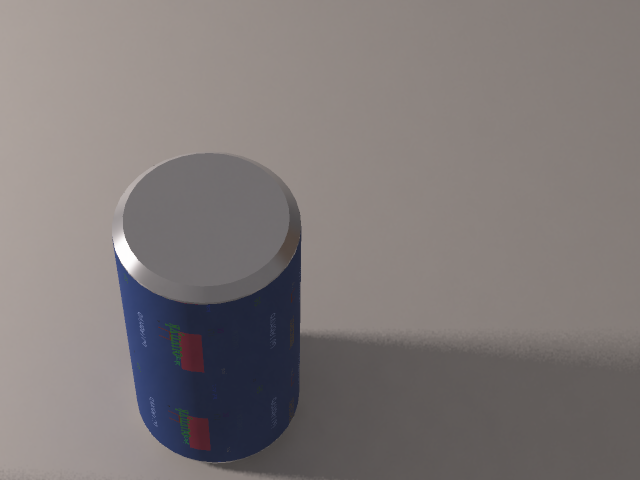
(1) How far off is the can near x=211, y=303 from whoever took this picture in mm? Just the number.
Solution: 527
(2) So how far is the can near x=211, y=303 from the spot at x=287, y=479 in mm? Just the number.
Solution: 120
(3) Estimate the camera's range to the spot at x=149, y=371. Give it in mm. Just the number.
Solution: 579
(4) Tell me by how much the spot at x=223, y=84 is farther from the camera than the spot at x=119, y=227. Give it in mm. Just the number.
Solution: 201
